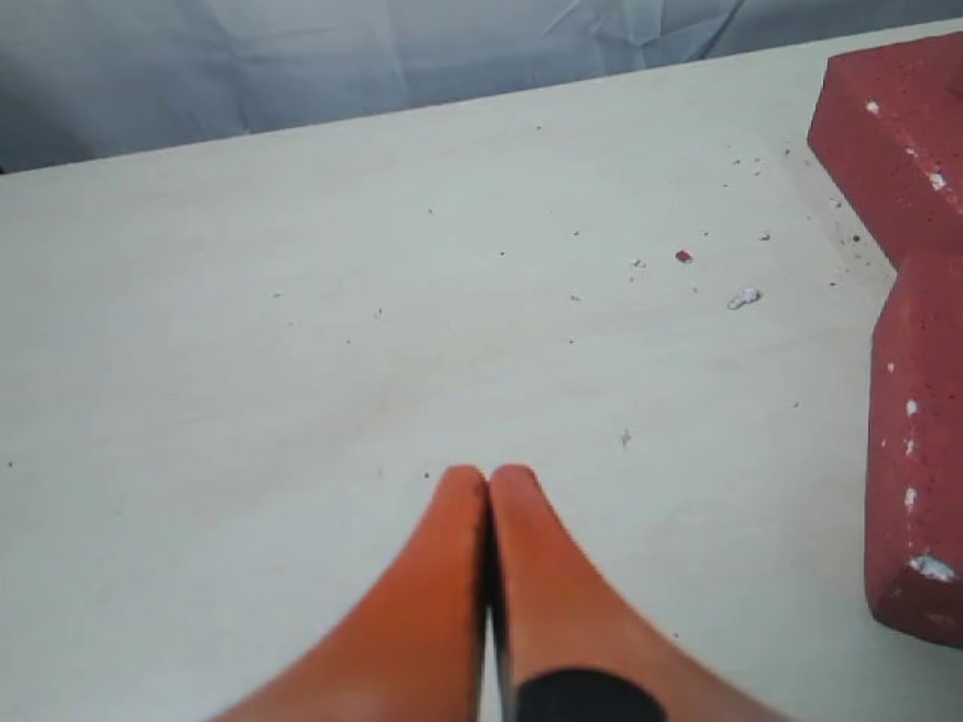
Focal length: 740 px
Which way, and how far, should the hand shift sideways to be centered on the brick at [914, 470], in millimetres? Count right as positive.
+122

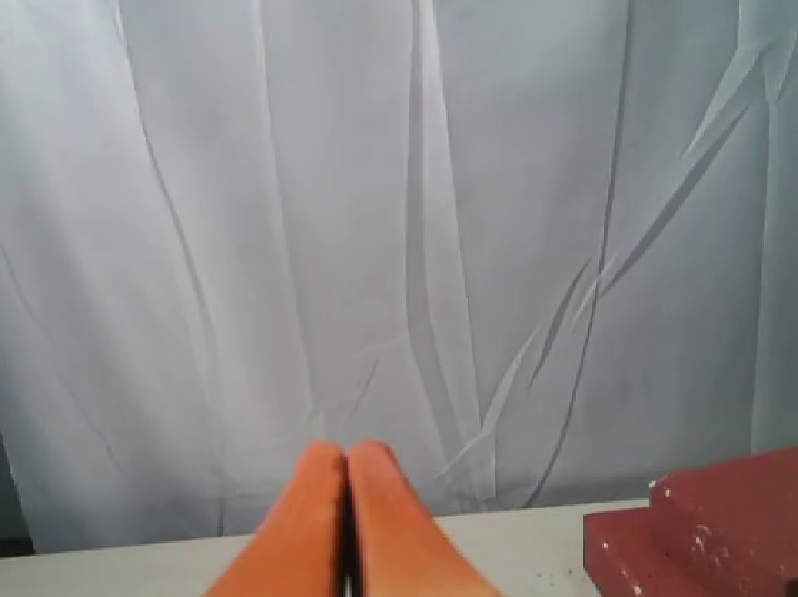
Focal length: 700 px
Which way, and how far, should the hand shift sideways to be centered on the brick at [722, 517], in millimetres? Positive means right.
+248

